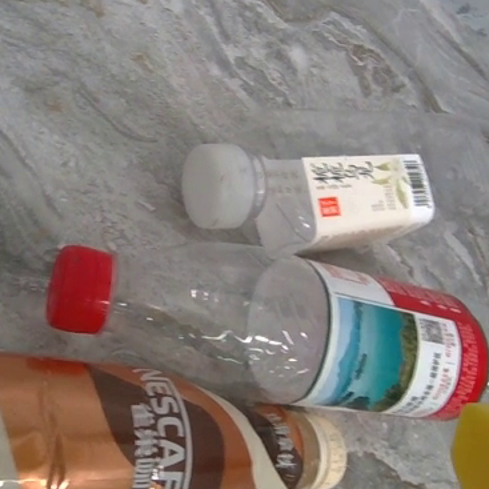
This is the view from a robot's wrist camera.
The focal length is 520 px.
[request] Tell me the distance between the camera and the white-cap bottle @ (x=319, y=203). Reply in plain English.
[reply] Roughly 0.242 m.
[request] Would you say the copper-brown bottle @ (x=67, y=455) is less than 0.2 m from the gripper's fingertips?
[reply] Yep
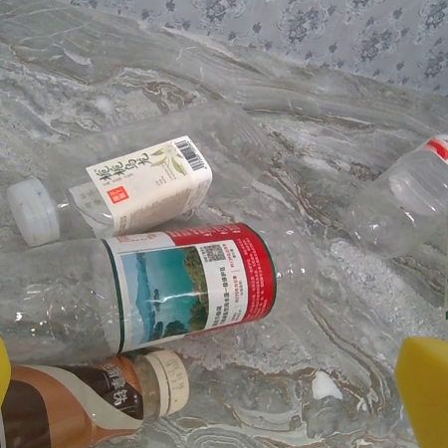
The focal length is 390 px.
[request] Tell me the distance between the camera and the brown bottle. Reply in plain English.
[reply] Roughly 0.164 m.
